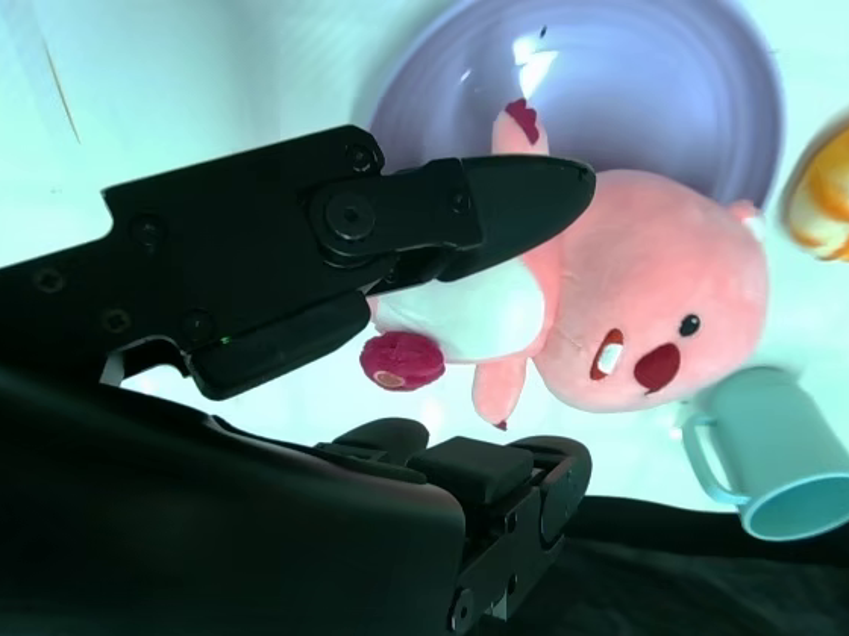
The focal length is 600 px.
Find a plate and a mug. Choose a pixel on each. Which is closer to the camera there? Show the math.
Plate: at (657, 91), depth ≈ 26.4 cm
Mug: at (786, 453), depth ≈ 35.3 cm
Depths: 26.4 < 35.3
Closer to the camera: plate
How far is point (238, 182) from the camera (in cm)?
7.6
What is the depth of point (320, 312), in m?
0.084
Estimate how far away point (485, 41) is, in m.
0.245
